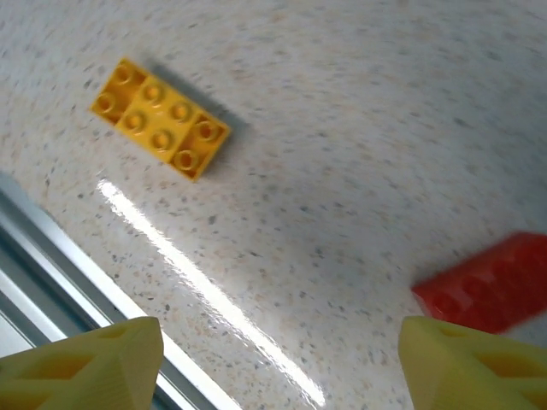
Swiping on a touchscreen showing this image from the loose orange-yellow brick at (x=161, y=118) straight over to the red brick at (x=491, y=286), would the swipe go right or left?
right
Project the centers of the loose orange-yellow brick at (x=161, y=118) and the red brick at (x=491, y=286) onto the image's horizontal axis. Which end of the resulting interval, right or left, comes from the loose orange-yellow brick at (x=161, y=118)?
left
